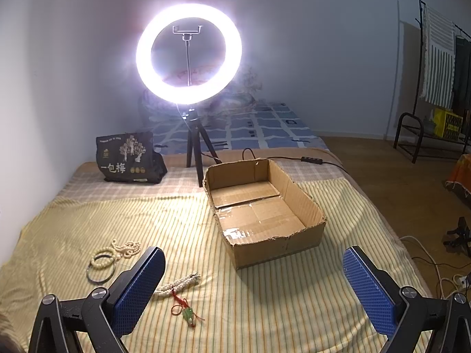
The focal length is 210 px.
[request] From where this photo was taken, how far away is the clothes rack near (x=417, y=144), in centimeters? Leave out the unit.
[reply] 134.2
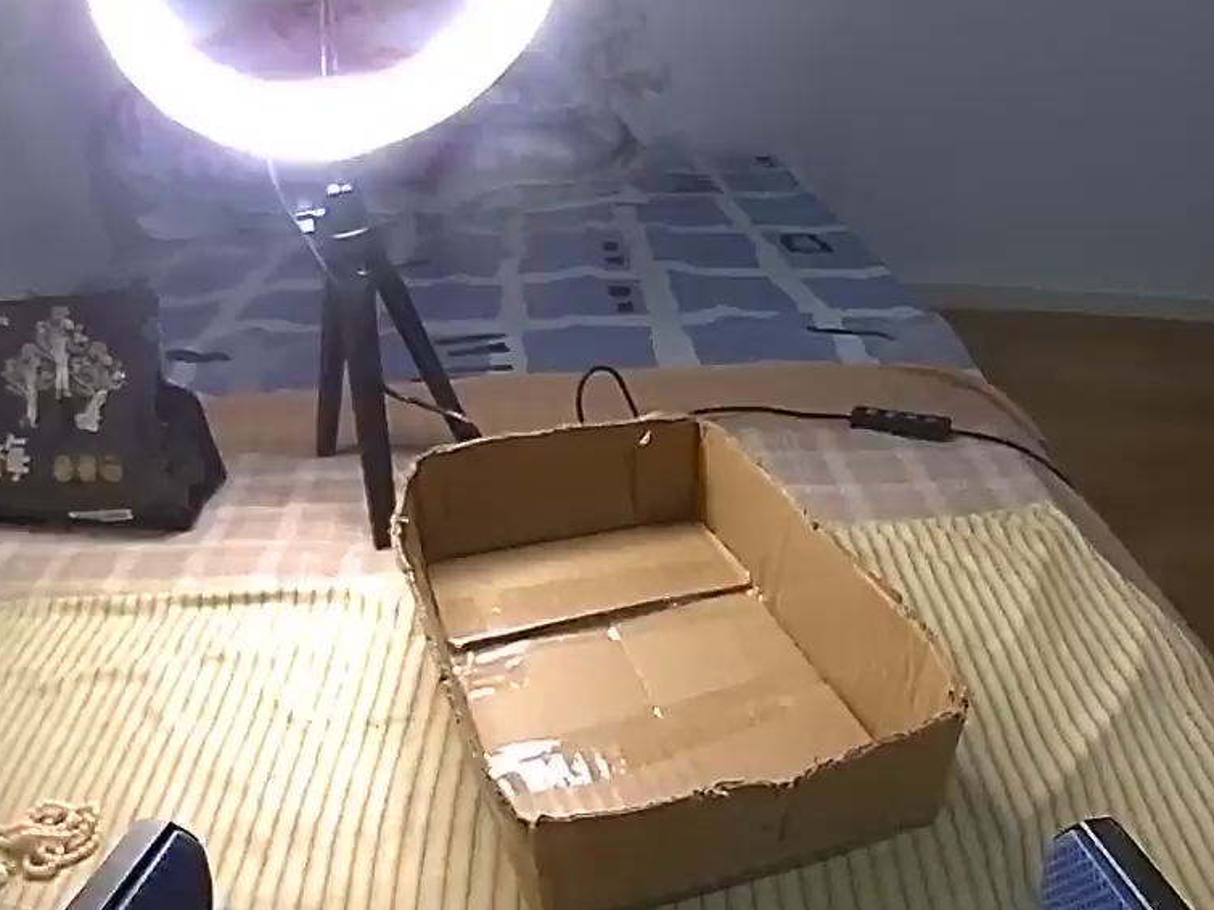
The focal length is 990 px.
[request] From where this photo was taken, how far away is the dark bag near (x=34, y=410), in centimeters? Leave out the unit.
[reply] 53.7
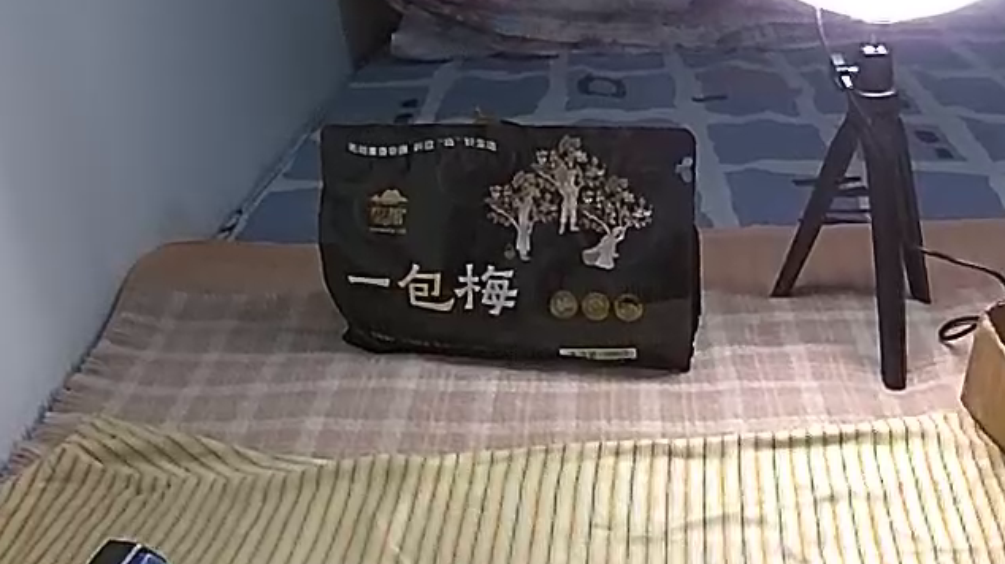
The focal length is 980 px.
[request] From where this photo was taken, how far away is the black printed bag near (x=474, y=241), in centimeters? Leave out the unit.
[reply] 59.4
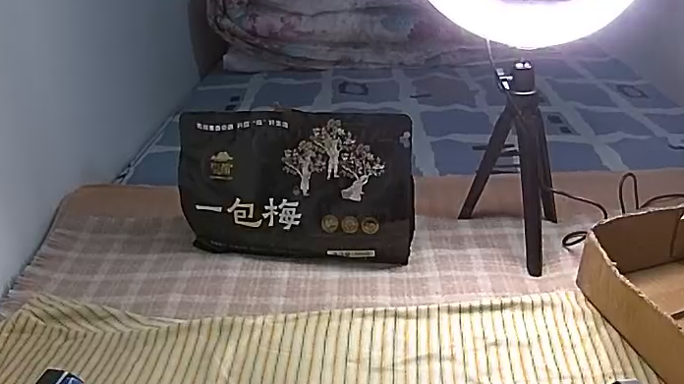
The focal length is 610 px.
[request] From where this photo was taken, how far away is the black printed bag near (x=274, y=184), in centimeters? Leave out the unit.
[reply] 59.4
